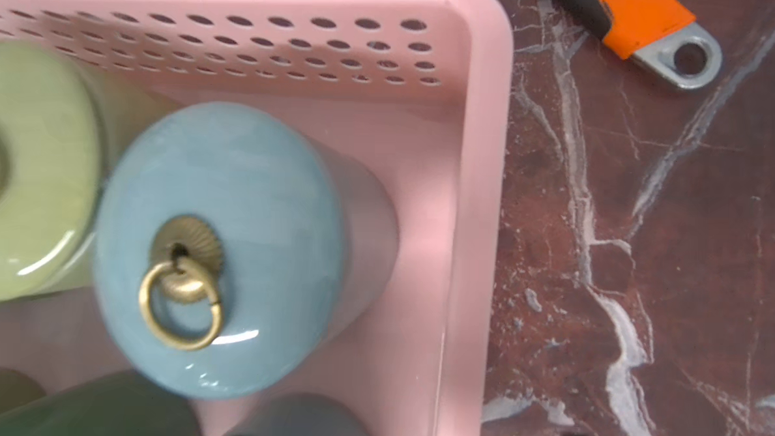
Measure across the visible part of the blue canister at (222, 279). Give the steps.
True size ≈ 7.8 cm
Edges: (166, 387), (299, 133)
Size in the image = sqrt((299 - 166)^2 + (387 - 133)^2) = 287 px
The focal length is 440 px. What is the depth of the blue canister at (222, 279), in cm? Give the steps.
Depth = focal length * true size / size in the image = 440 * 7.8 / 287 = 12.0 cm
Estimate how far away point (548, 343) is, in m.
0.193
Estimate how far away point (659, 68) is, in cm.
17.9
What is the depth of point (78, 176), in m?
0.132
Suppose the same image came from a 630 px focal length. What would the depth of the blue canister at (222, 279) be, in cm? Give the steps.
Depth = focal length * true size / size in the image = 630 * 7.8 / 287 = 17.1 cm
